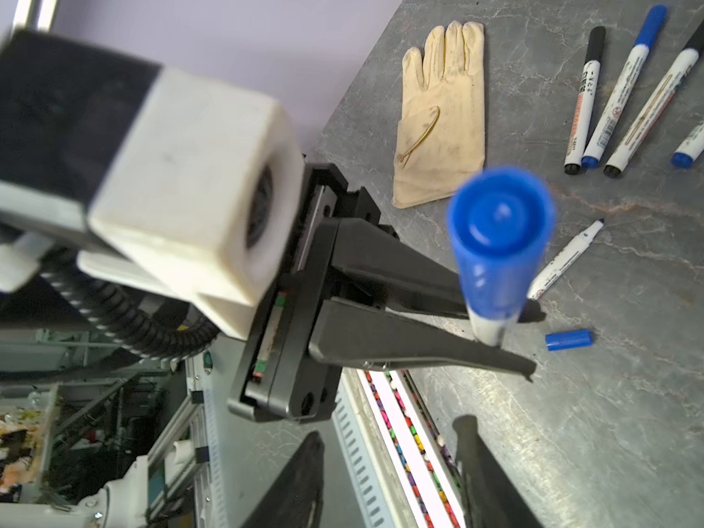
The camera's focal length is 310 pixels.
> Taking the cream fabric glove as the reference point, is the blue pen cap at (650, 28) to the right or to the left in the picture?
right
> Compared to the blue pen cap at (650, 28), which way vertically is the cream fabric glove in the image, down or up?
down
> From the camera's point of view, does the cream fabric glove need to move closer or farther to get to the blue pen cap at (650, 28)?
closer
